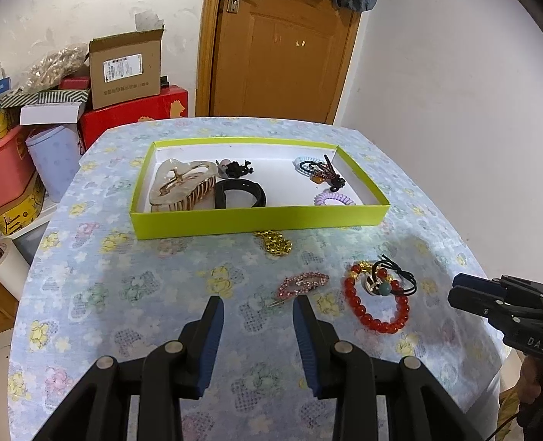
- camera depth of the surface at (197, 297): 168 millimetres
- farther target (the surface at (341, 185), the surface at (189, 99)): the surface at (189, 99)
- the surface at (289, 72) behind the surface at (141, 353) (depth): 910 millimetres
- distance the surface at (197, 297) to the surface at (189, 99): 980 millimetres
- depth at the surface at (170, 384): 55 millimetres
